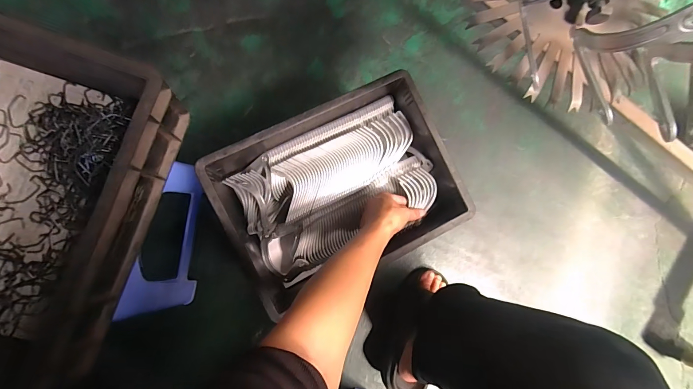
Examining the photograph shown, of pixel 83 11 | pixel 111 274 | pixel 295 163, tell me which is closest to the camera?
pixel 111 274

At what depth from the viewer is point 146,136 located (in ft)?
1.09

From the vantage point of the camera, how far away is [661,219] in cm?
80.1

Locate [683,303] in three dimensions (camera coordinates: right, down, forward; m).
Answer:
(0.796, 0.257, 0.789)

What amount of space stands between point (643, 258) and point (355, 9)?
0.89 meters

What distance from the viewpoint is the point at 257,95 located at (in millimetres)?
696

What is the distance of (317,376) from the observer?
0.23m

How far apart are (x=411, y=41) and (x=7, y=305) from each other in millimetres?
800

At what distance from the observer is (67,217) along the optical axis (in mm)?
394

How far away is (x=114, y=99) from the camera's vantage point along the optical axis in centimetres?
40.8

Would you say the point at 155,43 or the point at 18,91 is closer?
the point at 18,91

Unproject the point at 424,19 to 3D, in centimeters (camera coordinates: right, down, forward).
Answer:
(17.7, -39.7, 75.7)

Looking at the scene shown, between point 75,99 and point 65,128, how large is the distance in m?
0.05

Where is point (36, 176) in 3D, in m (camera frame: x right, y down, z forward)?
(-0.368, -0.022, 0.396)

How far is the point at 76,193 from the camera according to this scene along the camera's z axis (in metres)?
0.39

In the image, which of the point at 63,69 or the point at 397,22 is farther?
the point at 397,22

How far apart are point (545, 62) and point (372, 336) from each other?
0.57 meters

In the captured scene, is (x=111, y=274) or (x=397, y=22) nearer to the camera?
(x=111, y=274)

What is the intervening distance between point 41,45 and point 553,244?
0.91m

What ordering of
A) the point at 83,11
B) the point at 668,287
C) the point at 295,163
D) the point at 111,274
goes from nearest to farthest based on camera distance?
the point at 111,274
the point at 295,163
the point at 83,11
the point at 668,287

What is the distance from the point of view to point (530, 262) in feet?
2.42

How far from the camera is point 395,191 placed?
55.2cm

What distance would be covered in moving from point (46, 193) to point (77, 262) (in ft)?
0.53
